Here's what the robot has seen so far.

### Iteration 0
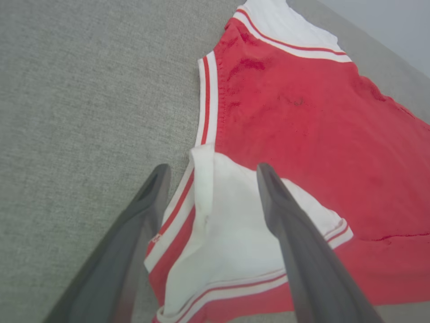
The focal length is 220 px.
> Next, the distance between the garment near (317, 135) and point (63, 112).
Just about 21.4 cm.

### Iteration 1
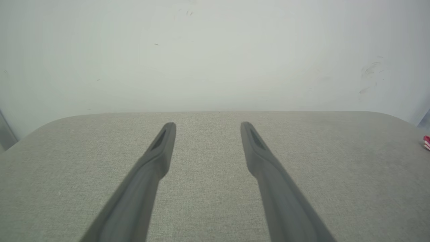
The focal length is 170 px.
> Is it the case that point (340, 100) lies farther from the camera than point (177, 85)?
Yep.
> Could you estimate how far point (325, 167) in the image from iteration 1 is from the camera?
28.8 cm, roughly.

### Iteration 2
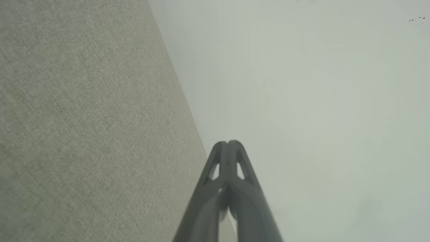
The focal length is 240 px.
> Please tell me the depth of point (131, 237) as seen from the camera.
Estimated at 22.7 cm.
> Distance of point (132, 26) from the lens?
Roughly 30.6 cm from the viewpoint.
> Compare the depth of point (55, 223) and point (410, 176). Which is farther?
Point (410, 176) is farther.
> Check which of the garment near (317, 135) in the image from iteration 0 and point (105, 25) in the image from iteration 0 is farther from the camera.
The garment near (317, 135) in the image from iteration 0 is more distant.
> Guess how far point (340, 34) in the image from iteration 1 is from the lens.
It's roughly 57.6 cm from the lens.
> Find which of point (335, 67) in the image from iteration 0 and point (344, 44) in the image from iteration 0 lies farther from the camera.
Point (344, 44) in the image from iteration 0, I'd say.
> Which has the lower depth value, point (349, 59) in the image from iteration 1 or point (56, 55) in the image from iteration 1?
The nearer one is point (56, 55) in the image from iteration 1.
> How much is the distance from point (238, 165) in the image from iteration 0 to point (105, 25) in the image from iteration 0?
Roughly 15.3 cm in a straight line.
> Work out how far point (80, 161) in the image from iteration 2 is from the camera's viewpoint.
Somewhere near 19.0 cm.
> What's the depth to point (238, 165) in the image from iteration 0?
15.8 cm.
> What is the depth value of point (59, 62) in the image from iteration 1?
I'd say 53.1 cm.
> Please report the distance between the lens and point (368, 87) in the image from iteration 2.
Estimated at 59.3 cm.
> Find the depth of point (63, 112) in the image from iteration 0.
Close to 14.1 cm.
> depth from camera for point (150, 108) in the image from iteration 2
Estimated at 30.2 cm.
